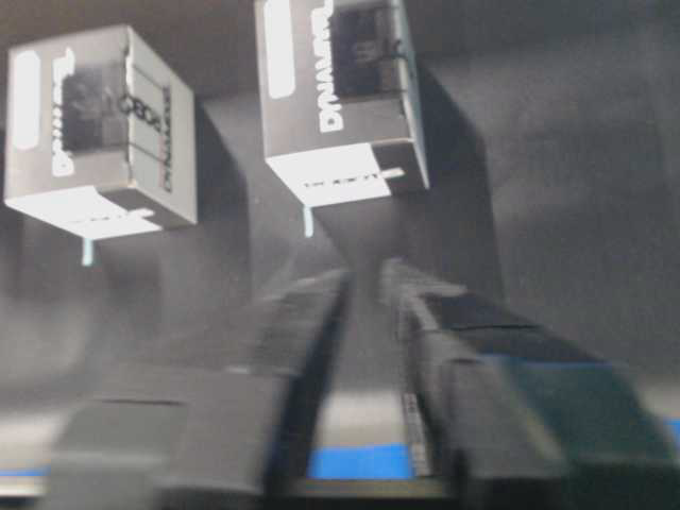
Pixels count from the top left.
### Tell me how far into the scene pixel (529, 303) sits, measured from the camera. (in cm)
24.3 centimeters

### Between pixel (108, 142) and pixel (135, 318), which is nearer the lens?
pixel (108, 142)

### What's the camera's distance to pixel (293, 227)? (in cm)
26.7 centimeters

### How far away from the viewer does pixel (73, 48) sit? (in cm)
24.2 centimeters

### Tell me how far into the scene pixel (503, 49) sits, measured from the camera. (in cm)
26.2 centimeters

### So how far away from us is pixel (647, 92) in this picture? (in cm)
24.8 centimeters

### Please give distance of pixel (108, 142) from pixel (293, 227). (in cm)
7.4 centimeters

